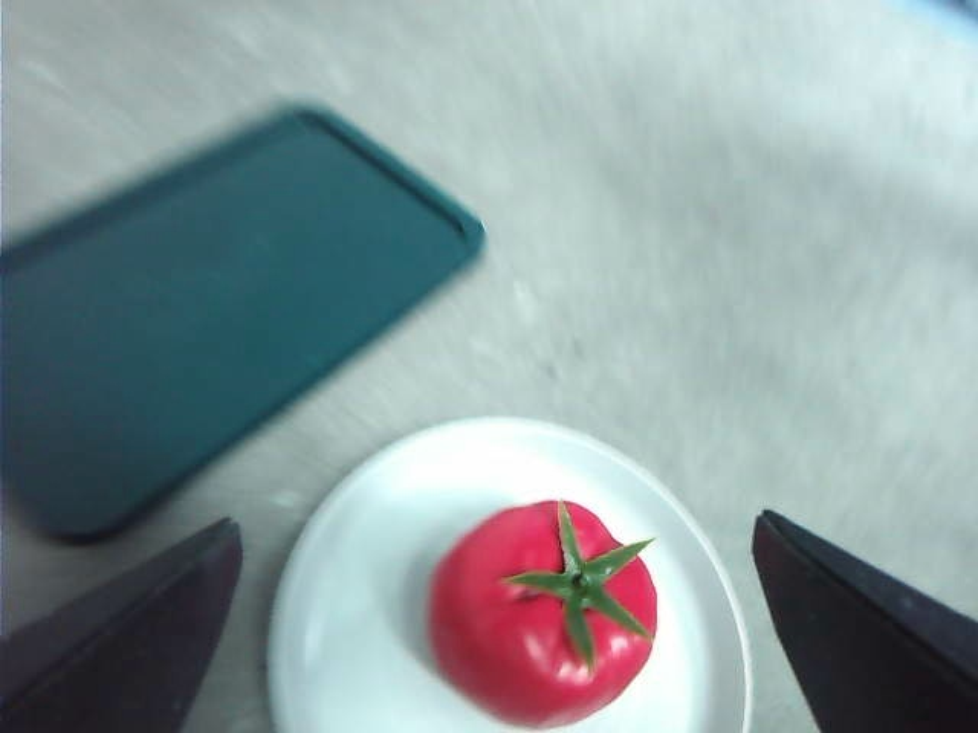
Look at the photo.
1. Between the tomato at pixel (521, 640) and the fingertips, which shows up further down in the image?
The tomato at pixel (521, 640).
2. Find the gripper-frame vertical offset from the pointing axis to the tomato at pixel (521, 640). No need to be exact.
Down by 0.09 metres.
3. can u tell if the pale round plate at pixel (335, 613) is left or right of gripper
Left.
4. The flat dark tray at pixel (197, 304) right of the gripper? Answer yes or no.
No.
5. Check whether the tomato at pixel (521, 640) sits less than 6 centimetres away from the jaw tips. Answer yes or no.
No.
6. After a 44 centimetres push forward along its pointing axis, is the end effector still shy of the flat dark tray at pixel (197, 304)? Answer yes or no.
No.
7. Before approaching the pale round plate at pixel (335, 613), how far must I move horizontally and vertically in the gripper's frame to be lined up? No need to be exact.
Left by 0.07 metres and down by 0.12 metres.
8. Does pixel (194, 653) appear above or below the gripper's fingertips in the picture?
Below.
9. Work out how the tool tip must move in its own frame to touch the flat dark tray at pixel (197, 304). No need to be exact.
Left by 0.15 metres, down by 0.02 metres and forward by 0.23 metres.
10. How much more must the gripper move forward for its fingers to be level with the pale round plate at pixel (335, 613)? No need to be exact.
Roughly 0.12 metres.
